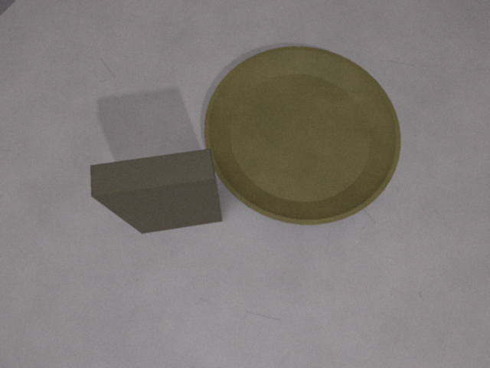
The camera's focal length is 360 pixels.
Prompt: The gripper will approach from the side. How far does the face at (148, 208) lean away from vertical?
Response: 0°

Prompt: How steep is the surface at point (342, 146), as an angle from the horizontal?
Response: 0°

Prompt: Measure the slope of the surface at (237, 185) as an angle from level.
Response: 35°

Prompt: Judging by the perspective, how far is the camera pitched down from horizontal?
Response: 72°

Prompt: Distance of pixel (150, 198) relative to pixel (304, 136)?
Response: 0.17 m

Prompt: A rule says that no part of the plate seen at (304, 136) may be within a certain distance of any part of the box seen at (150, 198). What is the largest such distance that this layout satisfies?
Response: 0.01 m

